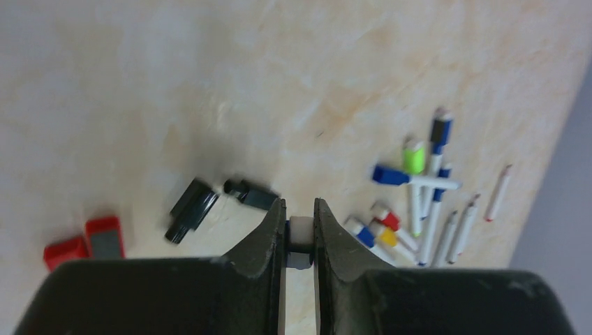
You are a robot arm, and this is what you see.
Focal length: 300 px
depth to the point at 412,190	278 mm
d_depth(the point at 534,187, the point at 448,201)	187 mm
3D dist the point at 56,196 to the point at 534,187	660 mm
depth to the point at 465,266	447 mm
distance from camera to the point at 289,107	178 mm
